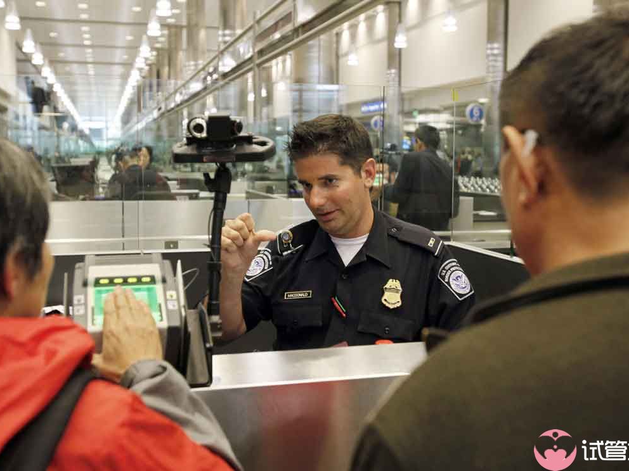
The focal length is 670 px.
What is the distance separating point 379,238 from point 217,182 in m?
0.78

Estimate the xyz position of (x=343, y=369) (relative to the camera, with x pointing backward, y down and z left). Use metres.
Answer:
(-1.26, 0.25, -0.05)

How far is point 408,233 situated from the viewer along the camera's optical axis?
2077 mm

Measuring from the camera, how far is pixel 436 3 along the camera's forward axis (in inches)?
432

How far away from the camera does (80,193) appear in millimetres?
5148

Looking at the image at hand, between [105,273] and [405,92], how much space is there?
5.60 metres

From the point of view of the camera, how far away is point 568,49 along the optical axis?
65 cm

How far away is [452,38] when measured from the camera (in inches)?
405

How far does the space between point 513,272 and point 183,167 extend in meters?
2.95

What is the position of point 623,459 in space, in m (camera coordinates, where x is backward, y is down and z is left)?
(-0.53, 0.17, -0.24)

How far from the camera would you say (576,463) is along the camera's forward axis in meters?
0.54

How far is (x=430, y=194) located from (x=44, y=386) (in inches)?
205

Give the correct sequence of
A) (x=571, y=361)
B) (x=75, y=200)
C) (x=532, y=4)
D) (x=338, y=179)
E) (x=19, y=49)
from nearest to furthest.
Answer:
(x=571, y=361) < (x=338, y=179) < (x=75, y=200) < (x=532, y=4) < (x=19, y=49)

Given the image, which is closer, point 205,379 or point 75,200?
point 205,379

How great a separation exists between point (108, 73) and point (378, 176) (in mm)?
19866

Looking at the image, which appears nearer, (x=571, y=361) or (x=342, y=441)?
(x=571, y=361)

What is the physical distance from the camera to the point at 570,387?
1.72ft

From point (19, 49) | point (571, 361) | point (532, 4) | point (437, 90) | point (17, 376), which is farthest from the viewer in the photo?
point (19, 49)

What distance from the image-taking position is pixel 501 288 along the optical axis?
371cm

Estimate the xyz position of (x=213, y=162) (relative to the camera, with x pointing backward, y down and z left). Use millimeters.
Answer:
(-1387, -151, 209)

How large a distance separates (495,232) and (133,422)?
13.9ft

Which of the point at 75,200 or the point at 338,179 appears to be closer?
the point at 338,179

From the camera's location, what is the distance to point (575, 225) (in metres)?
0.66
